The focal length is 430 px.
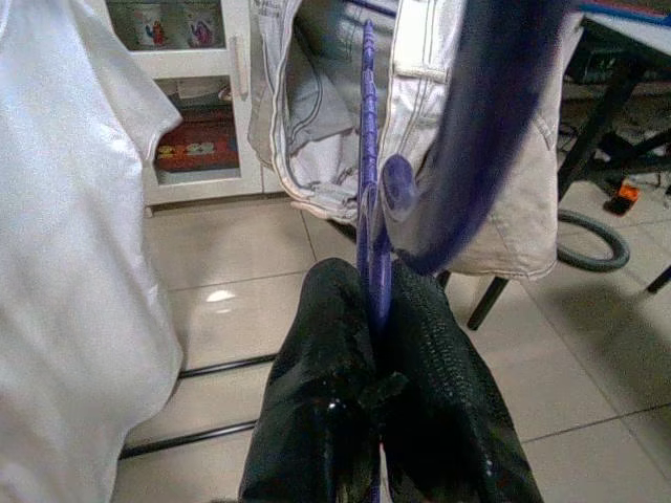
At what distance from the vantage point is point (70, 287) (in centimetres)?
55.0

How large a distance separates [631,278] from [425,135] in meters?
1.10

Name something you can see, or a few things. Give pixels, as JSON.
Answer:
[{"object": "hanger", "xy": [369, 241]}]

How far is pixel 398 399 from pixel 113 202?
0.61 metres

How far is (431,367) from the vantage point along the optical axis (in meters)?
0.06

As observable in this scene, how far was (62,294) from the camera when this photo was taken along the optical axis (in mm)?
540

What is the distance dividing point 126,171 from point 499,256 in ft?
1.65

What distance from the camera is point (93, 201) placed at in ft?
1.81

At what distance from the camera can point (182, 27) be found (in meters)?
1.04

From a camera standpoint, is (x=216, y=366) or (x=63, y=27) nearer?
(x=63, y=27)

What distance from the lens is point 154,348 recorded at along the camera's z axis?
770mm

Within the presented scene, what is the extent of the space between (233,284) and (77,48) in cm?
70.8

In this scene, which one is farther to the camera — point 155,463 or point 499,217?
point 155,463

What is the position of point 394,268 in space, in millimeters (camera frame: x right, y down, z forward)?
(11, 4, 79)

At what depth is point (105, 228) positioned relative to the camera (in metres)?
0.59

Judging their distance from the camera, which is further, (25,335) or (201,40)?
(201,40)

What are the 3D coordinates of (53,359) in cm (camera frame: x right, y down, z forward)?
(-35.6, 14.2, 53.9)

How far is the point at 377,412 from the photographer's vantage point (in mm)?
60
